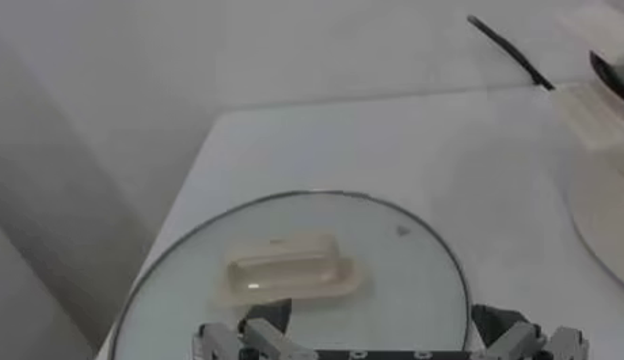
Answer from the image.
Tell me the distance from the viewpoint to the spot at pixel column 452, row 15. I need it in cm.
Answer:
It's about 54.3 cm away.
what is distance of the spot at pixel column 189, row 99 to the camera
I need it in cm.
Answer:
The depth is 63.4 cm.
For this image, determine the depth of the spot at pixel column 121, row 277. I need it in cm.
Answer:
About 82.7 cm.
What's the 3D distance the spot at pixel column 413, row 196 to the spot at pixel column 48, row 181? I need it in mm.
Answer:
~573 mm
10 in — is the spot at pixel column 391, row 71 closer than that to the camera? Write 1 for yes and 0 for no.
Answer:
0
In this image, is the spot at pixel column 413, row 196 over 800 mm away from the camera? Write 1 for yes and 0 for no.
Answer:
0
